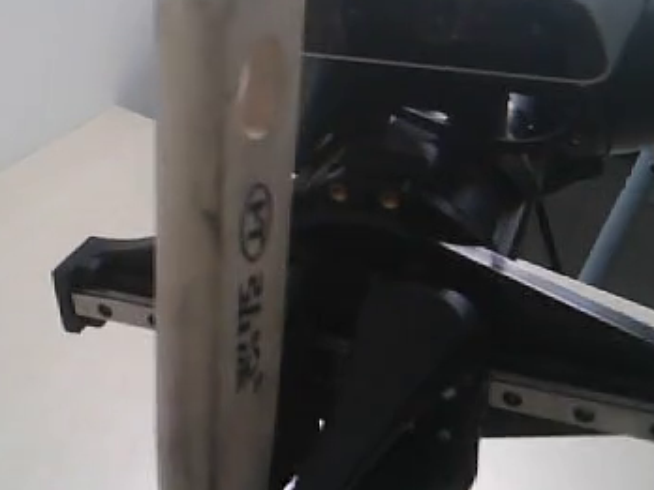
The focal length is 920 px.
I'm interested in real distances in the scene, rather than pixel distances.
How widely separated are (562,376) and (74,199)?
60.7cm

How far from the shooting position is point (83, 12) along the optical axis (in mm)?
766

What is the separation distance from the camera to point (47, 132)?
78.5 centimetres

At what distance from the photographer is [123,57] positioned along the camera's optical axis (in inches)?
35.08

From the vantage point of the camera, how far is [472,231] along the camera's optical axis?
197 mm

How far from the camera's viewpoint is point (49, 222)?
0.689m

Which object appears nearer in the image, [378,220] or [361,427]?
[361,427]

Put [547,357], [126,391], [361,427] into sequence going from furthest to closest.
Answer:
1. [126,391]
2. [547,357]
3. [361,427]

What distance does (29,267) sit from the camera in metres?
0.628

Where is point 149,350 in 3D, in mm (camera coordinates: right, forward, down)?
(-114, 592, 68)

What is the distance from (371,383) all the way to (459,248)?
0.128 feet

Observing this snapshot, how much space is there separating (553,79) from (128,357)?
0.436 m

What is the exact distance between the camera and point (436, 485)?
0.605 feet

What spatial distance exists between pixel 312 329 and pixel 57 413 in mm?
357

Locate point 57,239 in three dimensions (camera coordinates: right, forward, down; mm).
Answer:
(-199, 675, -4)

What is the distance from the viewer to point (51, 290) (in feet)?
2.016

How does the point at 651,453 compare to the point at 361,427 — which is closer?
the point at 361,427

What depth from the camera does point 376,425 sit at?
16.4 centimetres

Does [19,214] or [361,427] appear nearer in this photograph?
[361,427]

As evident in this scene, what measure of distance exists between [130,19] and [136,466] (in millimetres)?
510

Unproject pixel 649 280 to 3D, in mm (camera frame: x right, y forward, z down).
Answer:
(630, 1866, 69)

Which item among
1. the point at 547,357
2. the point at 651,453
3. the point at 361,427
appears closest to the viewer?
the point at 361,427

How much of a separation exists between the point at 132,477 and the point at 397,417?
35.5 centimetres
